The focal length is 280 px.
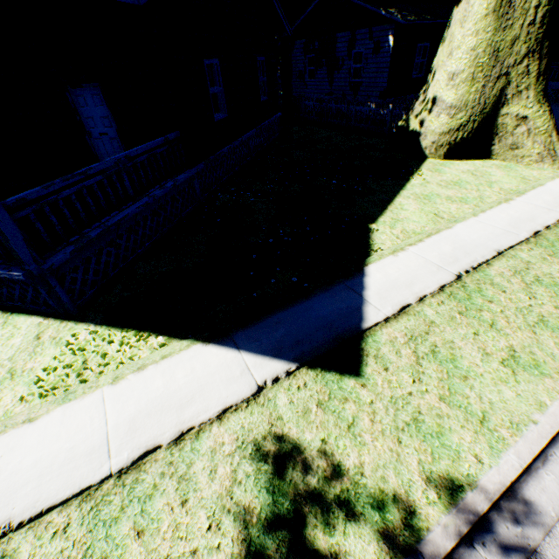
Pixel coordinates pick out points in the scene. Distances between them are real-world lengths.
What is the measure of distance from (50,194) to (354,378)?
8.87 m

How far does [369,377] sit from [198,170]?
7.41m

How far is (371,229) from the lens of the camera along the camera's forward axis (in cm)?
666

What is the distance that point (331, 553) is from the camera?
7.62 feet

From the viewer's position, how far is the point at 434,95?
33.0 feet

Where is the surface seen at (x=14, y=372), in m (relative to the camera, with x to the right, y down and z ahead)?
(-3.94, 1.38, 4.16)

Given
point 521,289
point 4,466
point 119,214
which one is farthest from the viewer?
point 119,214

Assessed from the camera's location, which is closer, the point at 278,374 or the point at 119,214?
the point at 278,374

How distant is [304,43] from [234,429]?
86.0 feet

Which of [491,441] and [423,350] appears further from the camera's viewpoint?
[423,350]

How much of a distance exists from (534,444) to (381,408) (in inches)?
58.3

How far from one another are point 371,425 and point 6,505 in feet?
12.4

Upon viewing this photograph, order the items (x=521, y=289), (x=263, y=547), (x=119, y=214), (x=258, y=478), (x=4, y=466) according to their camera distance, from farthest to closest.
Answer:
(x=119, y=214) → (x=521, y=289) → (x=4, y=466) → (x=258, y=478) → (x=263, y=547)

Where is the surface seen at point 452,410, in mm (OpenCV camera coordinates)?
(1948, 1484, 3156)

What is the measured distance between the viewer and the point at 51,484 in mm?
2879

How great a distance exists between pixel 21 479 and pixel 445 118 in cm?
1344

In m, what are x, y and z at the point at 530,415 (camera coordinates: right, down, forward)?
(2.75, 1.49, 3.06)

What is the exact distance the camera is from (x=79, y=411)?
348 cm

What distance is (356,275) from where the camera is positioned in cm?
522

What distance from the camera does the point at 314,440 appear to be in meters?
3.02

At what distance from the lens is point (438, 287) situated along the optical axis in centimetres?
479

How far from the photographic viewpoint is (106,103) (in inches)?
296
